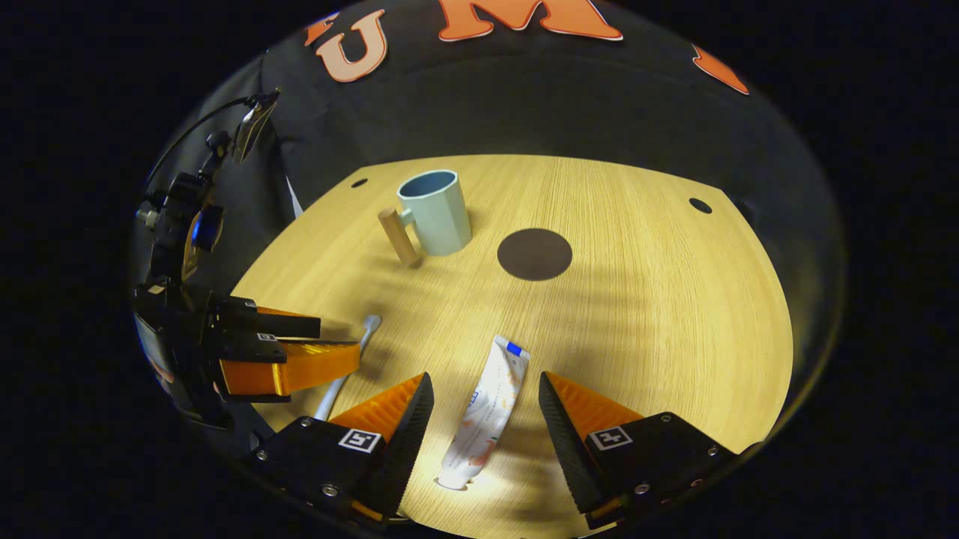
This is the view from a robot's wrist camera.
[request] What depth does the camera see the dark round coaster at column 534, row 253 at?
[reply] Roughly 30.3 centimetres.
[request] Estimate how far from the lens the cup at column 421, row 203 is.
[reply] Approximately 26.5 centimetres.
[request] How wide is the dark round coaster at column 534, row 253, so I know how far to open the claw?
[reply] 9.7 centimetres, roughly.
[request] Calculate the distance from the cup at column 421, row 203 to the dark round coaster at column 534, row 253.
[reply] ~15.8 centimetres
